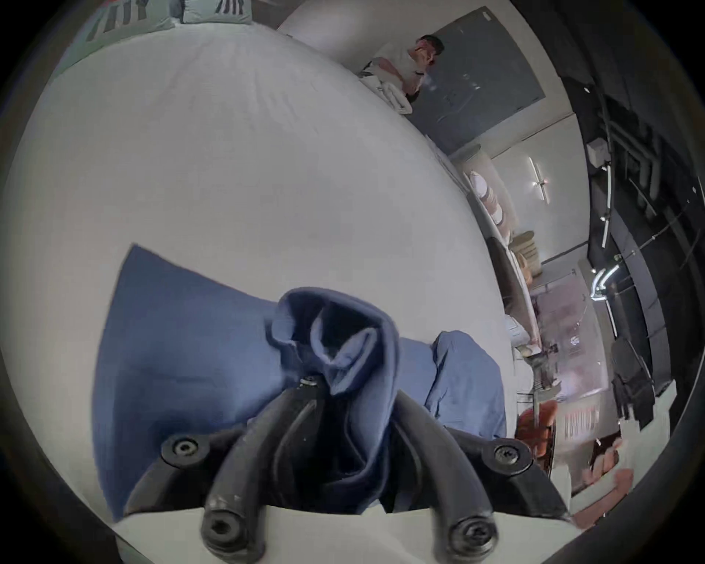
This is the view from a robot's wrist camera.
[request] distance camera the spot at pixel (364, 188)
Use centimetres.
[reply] 24.6 cm
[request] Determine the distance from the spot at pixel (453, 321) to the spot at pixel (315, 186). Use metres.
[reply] 0.257 m
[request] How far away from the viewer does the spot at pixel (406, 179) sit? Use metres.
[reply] 0.374 m
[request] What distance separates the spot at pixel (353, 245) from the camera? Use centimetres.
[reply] 19.0 cm
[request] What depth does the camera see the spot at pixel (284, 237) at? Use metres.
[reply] 0.144 m
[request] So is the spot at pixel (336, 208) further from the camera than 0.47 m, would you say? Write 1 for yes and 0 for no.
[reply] 0
